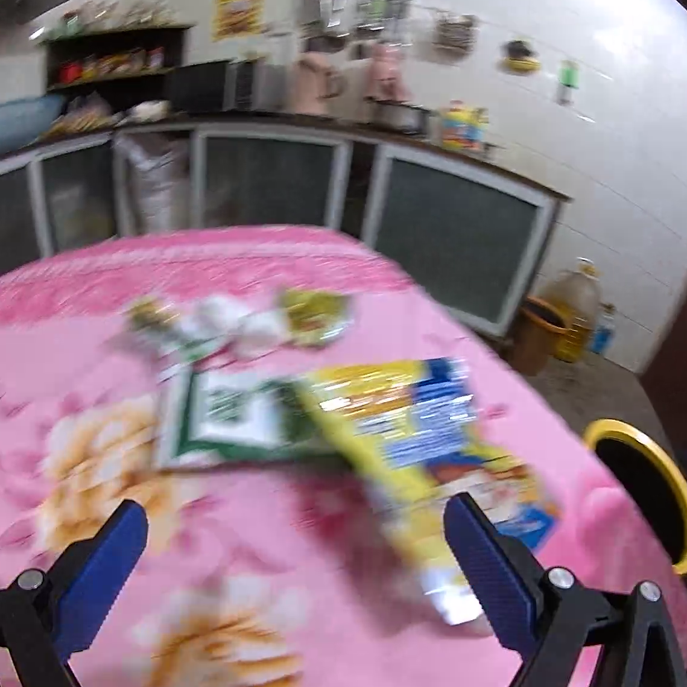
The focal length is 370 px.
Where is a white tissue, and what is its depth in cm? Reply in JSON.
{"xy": [263, 331], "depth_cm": 32.5}
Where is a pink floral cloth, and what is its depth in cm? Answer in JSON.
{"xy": [263, 636], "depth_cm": 16.5}
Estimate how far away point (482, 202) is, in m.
0.980
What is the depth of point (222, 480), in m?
0.237
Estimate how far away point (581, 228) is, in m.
1.261
